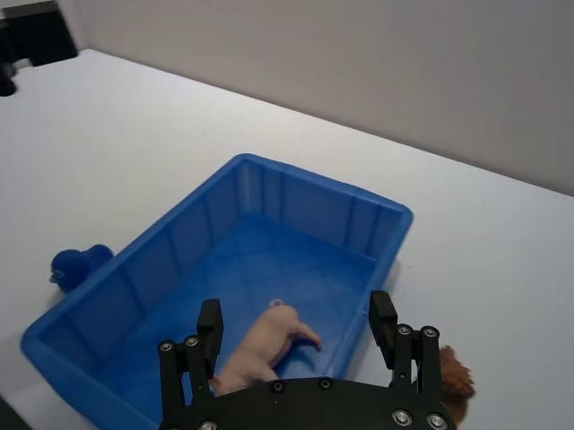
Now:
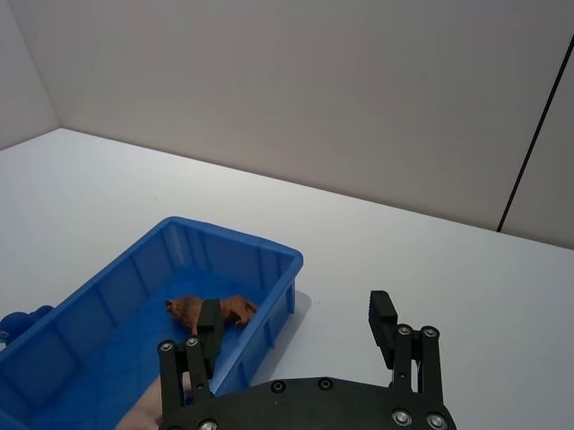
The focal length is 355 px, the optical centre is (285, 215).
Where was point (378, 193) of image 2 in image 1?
[464, 151]
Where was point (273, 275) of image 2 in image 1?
[364, 232]
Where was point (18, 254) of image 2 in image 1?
[58, 184]
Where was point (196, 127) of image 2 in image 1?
[253, 57]
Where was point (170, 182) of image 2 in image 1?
[221, 118]
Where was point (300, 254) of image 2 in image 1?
[409, 211]
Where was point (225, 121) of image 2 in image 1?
[290, 52]
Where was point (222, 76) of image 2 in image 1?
out of view
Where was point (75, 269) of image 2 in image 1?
[124, 205]
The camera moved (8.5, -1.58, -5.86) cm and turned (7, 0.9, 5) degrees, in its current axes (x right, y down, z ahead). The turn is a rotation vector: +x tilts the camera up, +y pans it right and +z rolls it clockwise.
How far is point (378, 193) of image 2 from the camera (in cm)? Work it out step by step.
Match in image 1: (464, 151)
Lens distortion: small
Without the rotation = (464, 151) rotated by (-7, -0.9, -5) degrees = (450, 181)
Parallax in x = 450 - 378 = 72 px
Pixels from centre = 450 - 285 = 165 px
Depth = (focal length * move right - pixels from centre * move ahead) / parallax = (355 * 8.5 - 165 * (-5.86)) / 72 = (3017.5 - (-966.9)) / 72 = 3984.4 / 72 = 55.3 cm
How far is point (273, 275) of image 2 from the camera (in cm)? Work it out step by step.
Match in image 1: (364, 232)
Lens distortion: small
Without the rotation = (364, 232) rotated by (-7, -0.9, -5) degrees = (362, 269)
Parallax in x = 362 - 273 = 89 px
Pixels from centre = 362 - 285 = 77 px
Depth = (focal length * move right - pixels from centre * move ahead) / parallax = (355 * 8.5 - 77 * (-5.86)) / 89 = (3017.5 - (-451.22)) / 89 = 3468.72 / 89 = 39.0 cm
